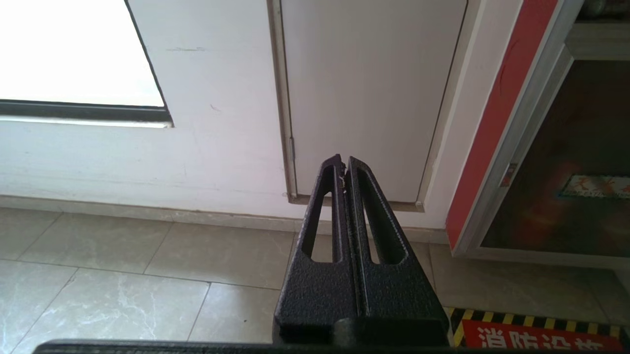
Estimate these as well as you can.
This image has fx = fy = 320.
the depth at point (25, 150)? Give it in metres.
About 1.36 m
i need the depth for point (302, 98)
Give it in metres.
About 1.07 m
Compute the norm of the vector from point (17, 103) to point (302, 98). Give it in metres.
About 1.18 m
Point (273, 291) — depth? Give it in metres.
About 1.26 m
